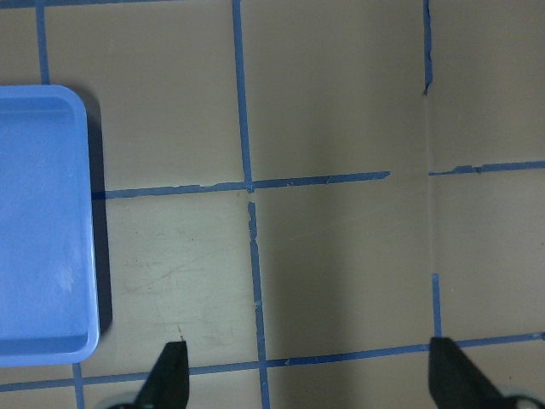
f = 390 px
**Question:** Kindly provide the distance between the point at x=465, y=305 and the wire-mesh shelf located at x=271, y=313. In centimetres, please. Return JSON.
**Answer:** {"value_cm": null}

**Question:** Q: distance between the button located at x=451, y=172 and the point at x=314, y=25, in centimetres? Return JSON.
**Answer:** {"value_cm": null}

